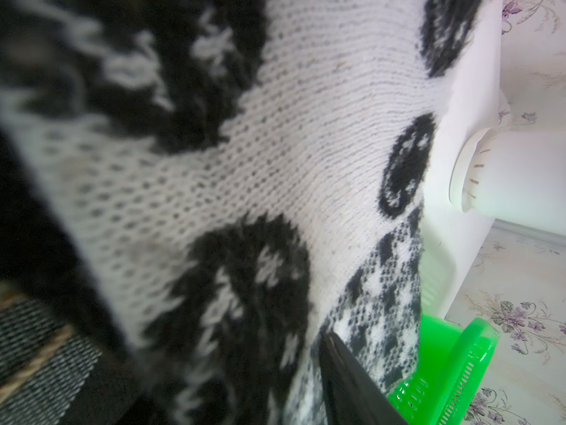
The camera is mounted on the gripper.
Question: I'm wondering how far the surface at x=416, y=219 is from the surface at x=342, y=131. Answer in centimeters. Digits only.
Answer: 12.0

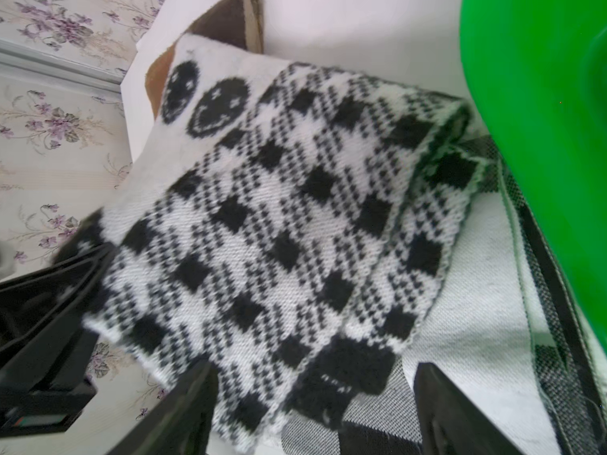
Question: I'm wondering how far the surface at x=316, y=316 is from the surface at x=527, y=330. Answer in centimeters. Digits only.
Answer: 11.9

